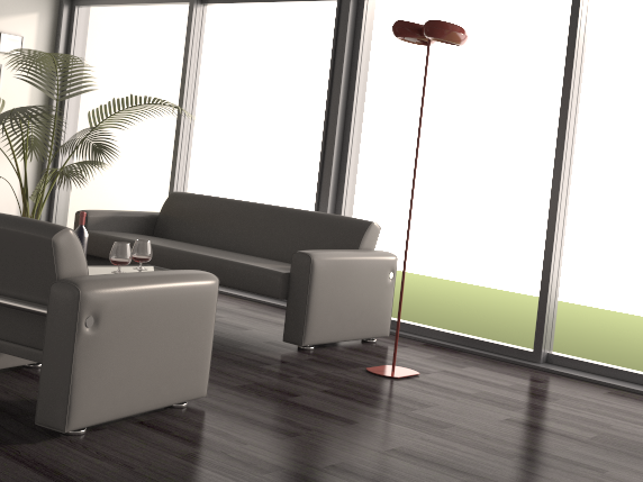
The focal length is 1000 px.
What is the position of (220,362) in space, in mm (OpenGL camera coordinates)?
(-495, -593, -4940)

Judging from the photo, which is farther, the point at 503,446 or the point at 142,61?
the point at 142,61

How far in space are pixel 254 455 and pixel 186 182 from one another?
4.59 m

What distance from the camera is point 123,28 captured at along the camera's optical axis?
9.20 metres

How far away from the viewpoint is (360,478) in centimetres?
339

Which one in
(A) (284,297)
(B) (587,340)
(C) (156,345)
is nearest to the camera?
(C) (156,345)

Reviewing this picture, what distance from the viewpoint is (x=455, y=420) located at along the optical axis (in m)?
4.32

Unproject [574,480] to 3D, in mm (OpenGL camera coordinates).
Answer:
(902, -849, -3651)

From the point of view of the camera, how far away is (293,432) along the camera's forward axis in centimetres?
385

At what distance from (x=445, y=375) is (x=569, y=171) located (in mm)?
1469

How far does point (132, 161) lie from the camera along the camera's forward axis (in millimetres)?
9516

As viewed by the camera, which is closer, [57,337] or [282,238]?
[57,337]

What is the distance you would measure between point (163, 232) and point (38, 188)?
1166 millimetres

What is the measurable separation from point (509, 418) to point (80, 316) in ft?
6.72

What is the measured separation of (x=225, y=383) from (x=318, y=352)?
1070 mm

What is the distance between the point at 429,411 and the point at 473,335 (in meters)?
2.33

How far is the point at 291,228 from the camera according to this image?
629 centimetres

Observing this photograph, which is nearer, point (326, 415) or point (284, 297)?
point (326, 415)

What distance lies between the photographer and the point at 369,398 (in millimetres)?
4543

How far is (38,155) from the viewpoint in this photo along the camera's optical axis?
331 inches

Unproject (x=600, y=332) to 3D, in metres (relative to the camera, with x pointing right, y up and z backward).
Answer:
(2.08, -0.67, -7.54)

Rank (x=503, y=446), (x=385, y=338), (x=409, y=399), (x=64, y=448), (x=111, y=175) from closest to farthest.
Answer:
(x=64, y=448), (x=503, y=446), (x=409, y=399), (x=385, y=338), (x=111, y=175)

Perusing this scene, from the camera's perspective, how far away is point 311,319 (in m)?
5.44
